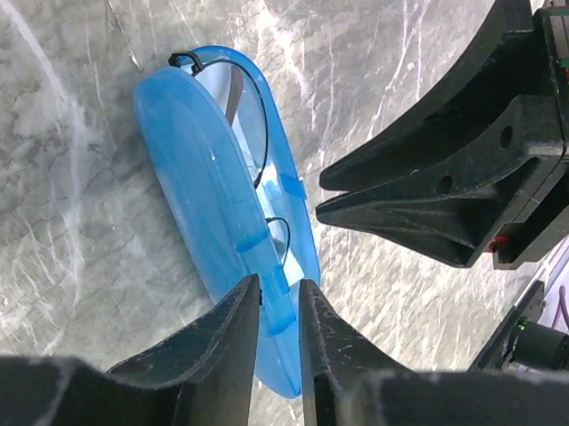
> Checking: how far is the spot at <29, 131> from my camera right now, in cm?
17.2
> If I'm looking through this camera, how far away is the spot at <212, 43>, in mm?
217
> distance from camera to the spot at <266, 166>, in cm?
22.5
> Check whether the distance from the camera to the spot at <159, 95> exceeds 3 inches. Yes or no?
Yes
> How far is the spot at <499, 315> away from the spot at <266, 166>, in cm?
48.0
